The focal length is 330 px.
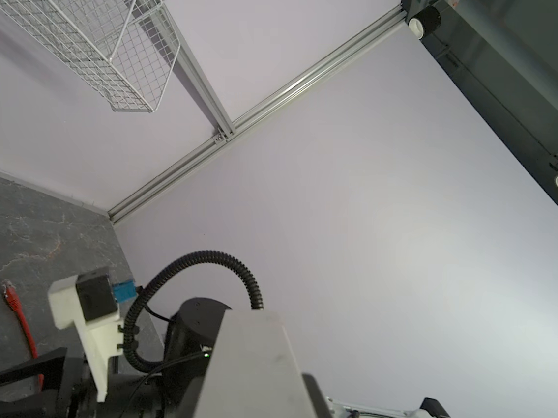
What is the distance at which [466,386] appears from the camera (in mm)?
761

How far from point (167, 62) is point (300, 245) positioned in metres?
0.499

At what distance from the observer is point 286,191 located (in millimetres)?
885

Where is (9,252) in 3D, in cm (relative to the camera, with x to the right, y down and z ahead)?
(-41.4, 6.3, 46.8)

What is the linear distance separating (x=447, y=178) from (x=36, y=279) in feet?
2.911

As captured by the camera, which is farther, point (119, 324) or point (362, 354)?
point (362, 354)

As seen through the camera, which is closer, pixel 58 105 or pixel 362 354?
pixel 58 105

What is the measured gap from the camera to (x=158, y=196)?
90.9 centimetres

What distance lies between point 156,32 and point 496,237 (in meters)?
0.822

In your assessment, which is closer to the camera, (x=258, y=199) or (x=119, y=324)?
(x=119, y=324)

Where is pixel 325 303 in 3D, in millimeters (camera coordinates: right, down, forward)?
(108, 214, 823)

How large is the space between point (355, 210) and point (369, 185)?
0.069m

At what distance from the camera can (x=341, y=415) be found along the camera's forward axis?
0.257 feet

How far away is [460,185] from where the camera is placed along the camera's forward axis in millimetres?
848

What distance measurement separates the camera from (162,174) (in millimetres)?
903

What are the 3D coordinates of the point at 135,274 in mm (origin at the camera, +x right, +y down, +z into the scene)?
(-392, 168, 865)

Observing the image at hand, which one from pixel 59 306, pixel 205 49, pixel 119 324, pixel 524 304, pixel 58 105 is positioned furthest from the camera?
pixel 524 304

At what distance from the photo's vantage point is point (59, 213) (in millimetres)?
642

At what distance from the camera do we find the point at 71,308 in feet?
0.764

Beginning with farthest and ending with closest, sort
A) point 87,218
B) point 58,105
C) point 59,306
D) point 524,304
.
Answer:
1. point 524,304
2. point 87,218
3. point 58,105
4. point 59,306

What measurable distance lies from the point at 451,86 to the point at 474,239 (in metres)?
0.367

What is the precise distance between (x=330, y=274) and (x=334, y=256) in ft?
0.138

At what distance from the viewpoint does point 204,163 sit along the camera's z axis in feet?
2.997
